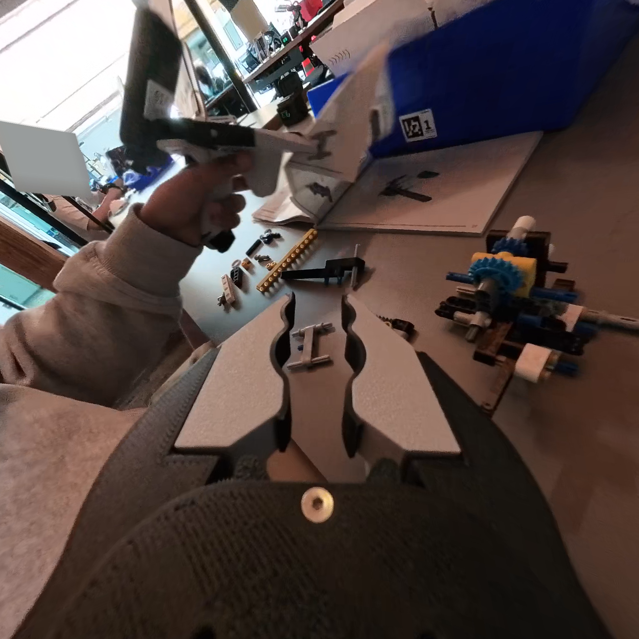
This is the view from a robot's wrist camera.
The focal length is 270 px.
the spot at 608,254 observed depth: 0.15 m.
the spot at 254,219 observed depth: 0.47 m.
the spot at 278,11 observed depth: 4.20 m.
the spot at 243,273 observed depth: 0.37 m.
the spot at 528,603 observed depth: 0.04 m.
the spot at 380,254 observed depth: 0.25 m.
